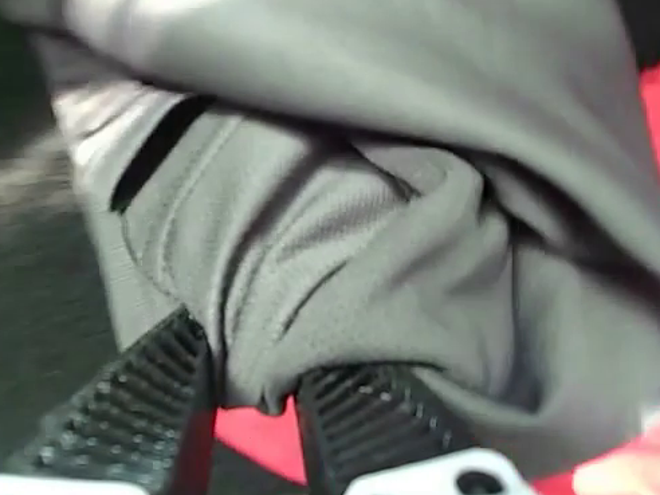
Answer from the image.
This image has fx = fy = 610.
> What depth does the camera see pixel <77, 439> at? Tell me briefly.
Looking through the camera, pixel <77, 439> is about 98 millimeters away.
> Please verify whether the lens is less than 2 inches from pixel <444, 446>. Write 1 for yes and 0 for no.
0
